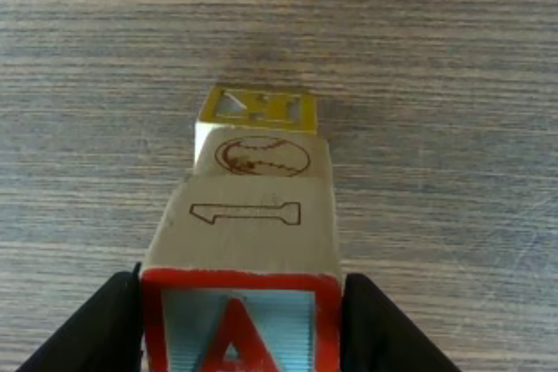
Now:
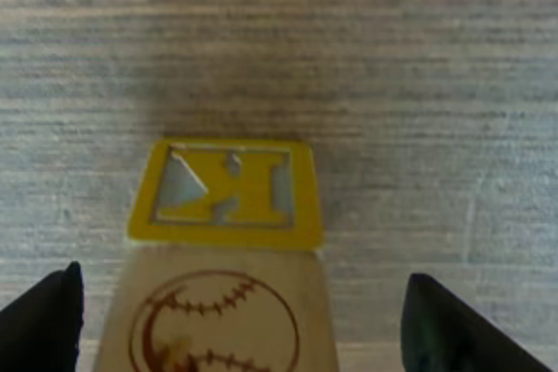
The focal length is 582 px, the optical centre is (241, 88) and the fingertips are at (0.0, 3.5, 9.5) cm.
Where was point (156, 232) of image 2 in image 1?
[217, 121]
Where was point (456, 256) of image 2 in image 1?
[414, 186]
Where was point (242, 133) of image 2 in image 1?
[266, 85]
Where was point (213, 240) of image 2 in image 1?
[245, 123]
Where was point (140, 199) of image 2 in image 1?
[205, 109]
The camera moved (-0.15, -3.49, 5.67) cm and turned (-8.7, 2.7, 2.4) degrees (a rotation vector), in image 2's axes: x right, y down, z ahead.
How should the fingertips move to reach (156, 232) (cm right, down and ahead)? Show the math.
Same point in image 1: (217, 121)
Lens distortion: small
Without the rotation = (217, 121) rotated by (8.7, -2.7, -2.4) degrees = (189, 34)
Parallax in y = 34 - 232 = -198 px
Pixels from centre = 34 - 88 = -54 px
Depth = (focal length * move down - pixels from centre * move ahead) / parallax = (582 * (-3.49) - (-54) * 5.67) / (-198) = (-2031.18 - (-306.18)) / (-198) = -1725 / (-198) = 8.7 cm
Right of the camera = (x - centre x) * depth / focal length = (156 - 241) * 8.7 / 582 = -1.3 cm
Down from the camera = (y - centre y) * depth / focal length = (232 - 88) * 8.7 / 582 = 2.2 cm
Offset = (right, down, depth) - fingertips = (-1.3, 2.2, 8.7) - (0.0, 3.5, 9.5) = (-1.3, -1.3, -0.8) cm
If I closed now, would that point be between the fingertips? maybe
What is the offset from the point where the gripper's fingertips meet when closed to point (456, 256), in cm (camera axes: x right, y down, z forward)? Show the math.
Same point in image 1: (414, 186)
Lens distortion: small
Without the rotation = (414, 186) rotated by (8.7, -2.7, -2.4) degrees = (385, 90)
Parallax in y = 90 - 256 = -166 px
Pixels from centre = 90 - 88 = 2 px
Depth = (focal length * move down - pixels from centre * move ahead) / parallax = (582 * (-3.49) - 2 * 5.67) / (-166) = (-2031.18 - 11.34) / (-166) = -2042.52 / (-166) = 12.3 cm
Right of the camera = (x - centre x) * depth / focal length = (456 - 241) * 12.3 / 582 = 4.5 cm
Down from the camera = (y - centre y) * depth / focal length = (256 - 88) * 12.3 / 582 = 3.6 cm
Offset = (right, down, depth) - fingertips = (4.5, 3.6, 12.3) - (0.0, 3.5, 9.5) = (4.5, 0.1, 2.8) cm
If I closed now, would that point be between the fingertips? no
